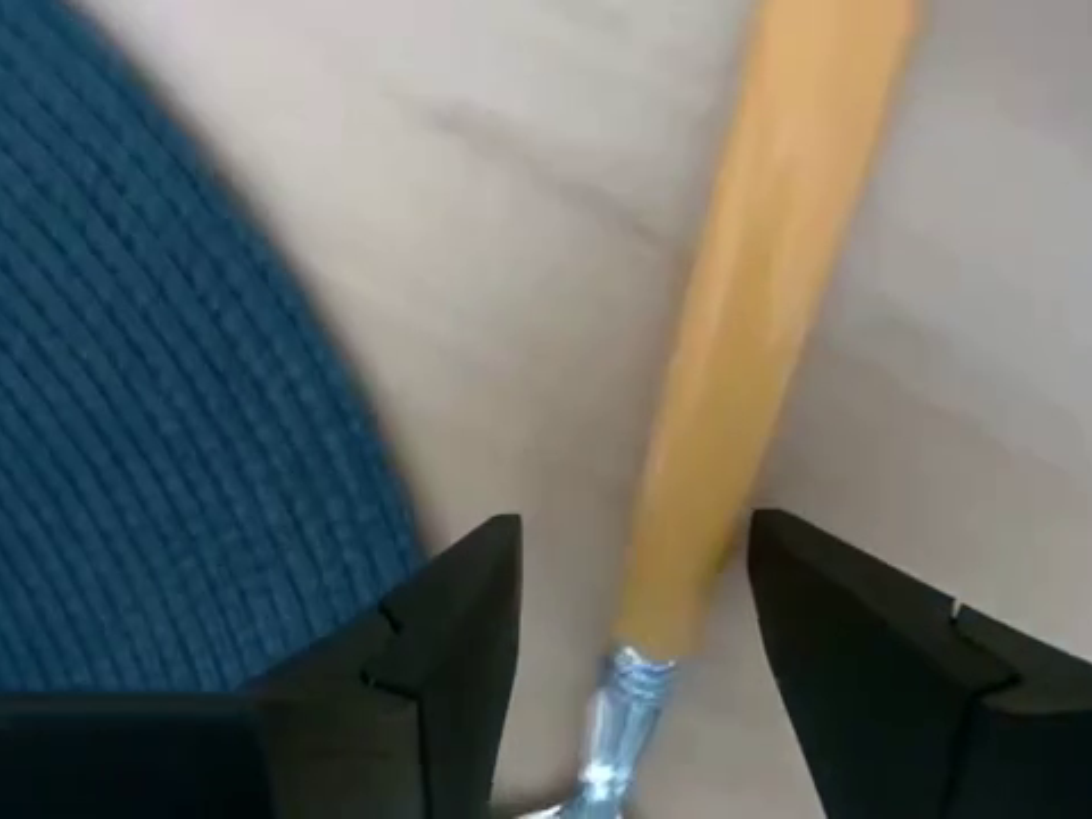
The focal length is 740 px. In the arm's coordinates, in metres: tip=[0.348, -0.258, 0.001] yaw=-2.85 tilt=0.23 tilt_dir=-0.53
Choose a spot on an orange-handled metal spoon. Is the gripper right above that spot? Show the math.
Orange-handled metal spoon: pixel (742, 342)
Going straight down, the gripper lands at: (636, 536)
Gap right in the image ≈ 0.013 m
Gap up in the image ≈ 0.029 m
Image right, in the arm's axes = (cos(yaw), sin(yaw)) = (cos(-2.85), sin(-2.85)) = (-0.958, -0.287)
Image up, in the arm's axes = (-sin(yaw), cos(yaw)) = (0.287, -0.958)
Move = gap right * image right + gap up * image up = 0.013 * (-0.958, -0.287) + 0.029 * (0.287, -0.958) = (-0.004, -0.032) m
New position = tip + move = (0.348, -0.258) + (-0.004, -0.032) = (0.344, -0.290) m
Distance to move = sqrt((-0.004)^2 + (-0.032)^2) = 0.032 m
Lined up (within 0.02 m)? 0.032 >= 0.02, so no
